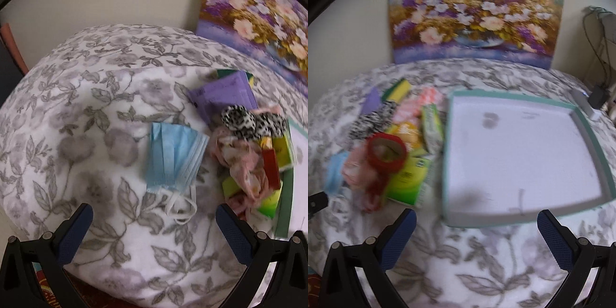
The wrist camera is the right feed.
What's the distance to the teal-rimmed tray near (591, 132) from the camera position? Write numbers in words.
Two hundred nineteen millimetres.
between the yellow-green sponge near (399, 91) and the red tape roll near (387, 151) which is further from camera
The yellow-green sponge.
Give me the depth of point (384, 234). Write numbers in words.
Sixty-nine millimetres.
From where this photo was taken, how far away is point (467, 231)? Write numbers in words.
One hundred fifty-nine millimetres.
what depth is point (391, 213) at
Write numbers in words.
One hundred seventy-two millimetres.
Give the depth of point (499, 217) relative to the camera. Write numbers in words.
One hundred sixty-seven millimetres.
